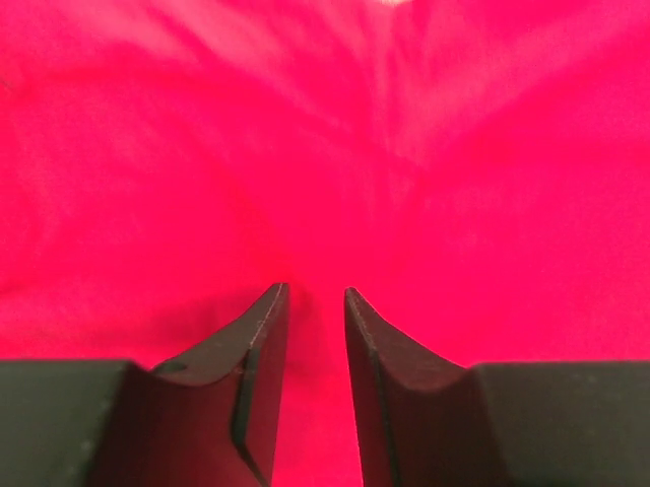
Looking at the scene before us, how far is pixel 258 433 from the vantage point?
3.27 inches

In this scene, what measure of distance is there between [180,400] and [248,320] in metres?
0.062

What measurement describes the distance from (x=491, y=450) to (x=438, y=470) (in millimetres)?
16

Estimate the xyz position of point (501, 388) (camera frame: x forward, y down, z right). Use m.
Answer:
(0.032, 0.012, 0.015)

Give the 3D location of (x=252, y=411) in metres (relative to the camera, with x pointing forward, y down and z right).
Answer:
(0.075, 0.031, -0.012)

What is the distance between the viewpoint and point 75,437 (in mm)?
30

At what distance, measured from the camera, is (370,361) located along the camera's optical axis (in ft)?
0.260

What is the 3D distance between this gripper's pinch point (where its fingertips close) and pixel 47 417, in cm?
12.0

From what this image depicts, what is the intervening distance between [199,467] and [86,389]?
2.8cm

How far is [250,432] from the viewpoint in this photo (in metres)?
0.073

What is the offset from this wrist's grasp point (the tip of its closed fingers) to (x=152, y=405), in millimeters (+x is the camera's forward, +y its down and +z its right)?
(-110, -2, -15)

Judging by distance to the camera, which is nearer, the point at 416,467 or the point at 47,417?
the point at 47,417

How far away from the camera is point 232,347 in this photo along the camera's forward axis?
87mm

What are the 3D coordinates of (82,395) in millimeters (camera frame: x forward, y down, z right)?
(32, 12, -19)

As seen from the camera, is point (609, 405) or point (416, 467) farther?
point (416, 467)

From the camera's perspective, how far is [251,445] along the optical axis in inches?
2.93

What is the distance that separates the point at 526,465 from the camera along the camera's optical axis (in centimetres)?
2.9

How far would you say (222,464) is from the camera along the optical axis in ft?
0.207

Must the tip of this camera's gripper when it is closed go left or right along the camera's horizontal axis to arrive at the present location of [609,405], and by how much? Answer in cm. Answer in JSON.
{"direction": "right", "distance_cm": 2.5}

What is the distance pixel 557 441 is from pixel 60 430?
38 millimetres

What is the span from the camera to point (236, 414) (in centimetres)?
6.4
